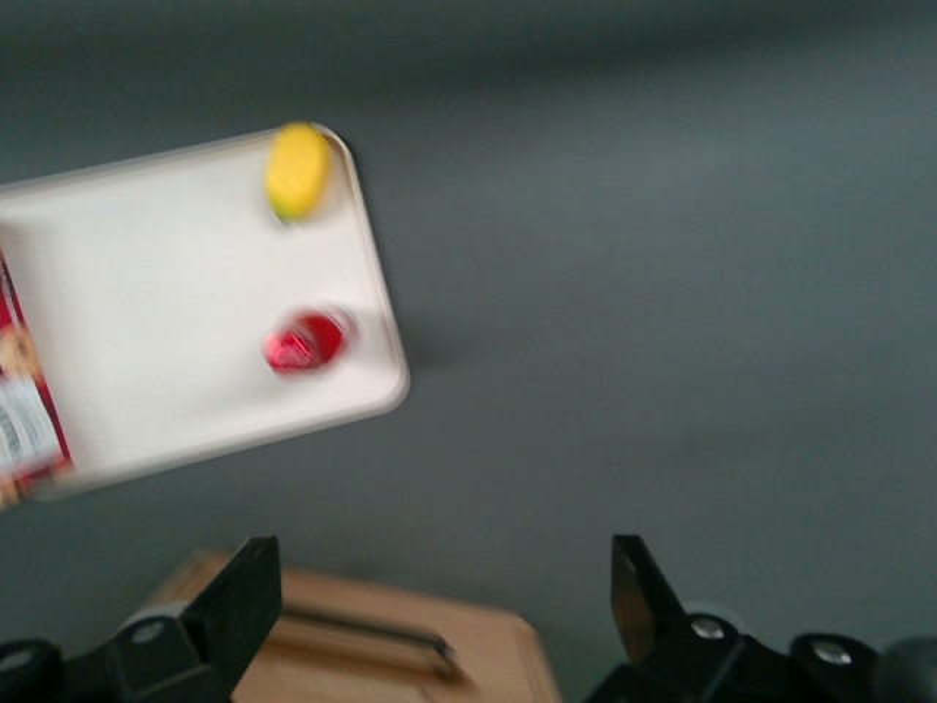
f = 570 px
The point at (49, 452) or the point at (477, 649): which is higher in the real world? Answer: It's the point at (477, 649).
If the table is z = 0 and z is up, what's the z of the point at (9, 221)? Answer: Its height is 0.0 cm.
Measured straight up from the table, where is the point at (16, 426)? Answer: It's 4.0 cm up.
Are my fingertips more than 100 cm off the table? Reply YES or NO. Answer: NO
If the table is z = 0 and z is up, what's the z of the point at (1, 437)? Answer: It's 5.3 cm up.
